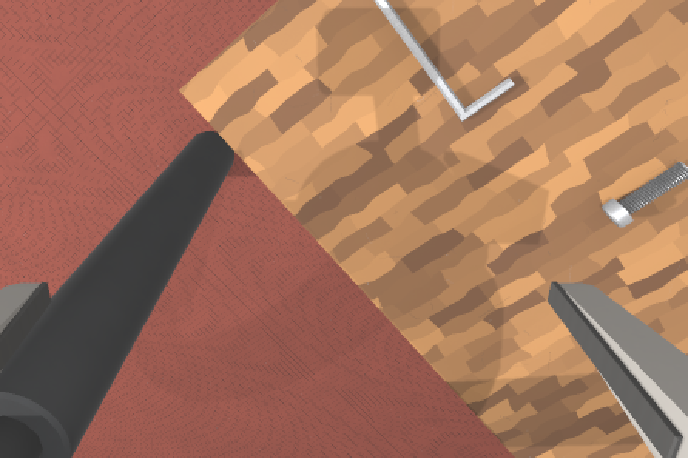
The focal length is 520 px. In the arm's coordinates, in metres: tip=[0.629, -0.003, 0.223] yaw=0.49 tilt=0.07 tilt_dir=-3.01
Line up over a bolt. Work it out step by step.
Bolt: pixel (645, 195)
Spot straight below the gripper: (322, 84)
Error right in the image ≈ 0.175 m
Error up in the image ≈ -0.056 m
Image right, in the arm's axes = (cos(yaw), sin(yaw)) = (cos(0.49), sin(0.49)) = (0.882, 0.471)
Image up, in the arm's axes = (-sin(yaw), cos(yaw)) = (-0.471, 0.882)
Move = error right × image right + error up × image up = 0.175 × (0.882, 0.471) + (-0.056) × (-0.471, 0.882) = (0.181, 0.033) m
Target = tip + move = (0.629, -0.003) + (0.181, 0.033) = (0.810, 0.030) m
Distance to move = √(0.181² + 0.033²) = 0.184 m
Already lined up (within 0.02 m)? 0.184 ≥ 0.02, so no
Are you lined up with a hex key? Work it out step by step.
Hex key: pixel (431, 67)
Spot straight below the gripper: (322, 84)
Error right in the image ≈ 0.057 m
Error up in the image ≈ 0.011 m
Image right, in the arm's axes = (cos(yaw), sin(yaw)) = (cos(0.49), sin(0.49)) = (0.882, 0.471)
Image up, in the arm's axes = (-sin(yaw), cos(yaw)) = (-0.471, 0.882)
Move = error right × image right + error up × image up = 0.057 × (0.882, 0.471) + 0.011 × (-0.471, 0.882) = (0.045, 0.037) m
Target = tip + move = (0.629, -0.003) + (0.045, 0.037) = (0.674, 0.034) m
Distance to move = √(0.045² + 0.037²) = 0.058 m
Lined up (within 0.02 m)? 0.058 ≥ 0.02, so no
